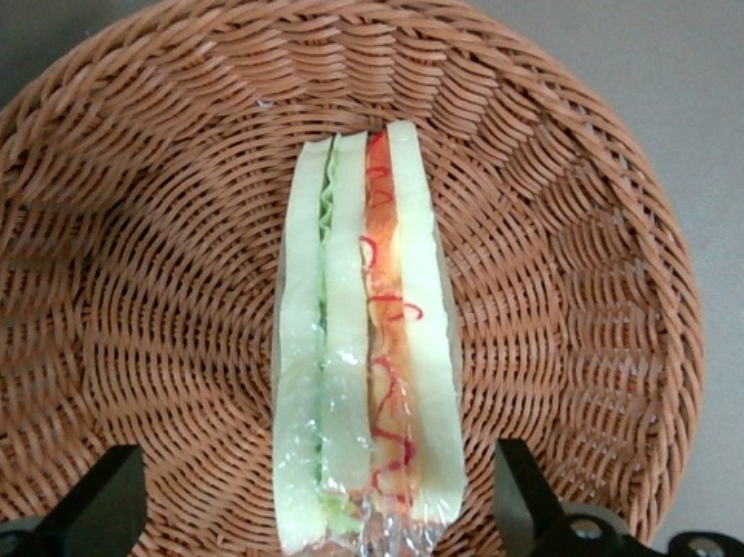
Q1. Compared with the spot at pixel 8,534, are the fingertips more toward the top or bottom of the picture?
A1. Top

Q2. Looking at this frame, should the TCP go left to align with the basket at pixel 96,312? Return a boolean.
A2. True

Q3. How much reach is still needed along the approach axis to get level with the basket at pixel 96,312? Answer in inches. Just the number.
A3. 3.8

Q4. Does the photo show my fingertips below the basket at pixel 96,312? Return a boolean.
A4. True

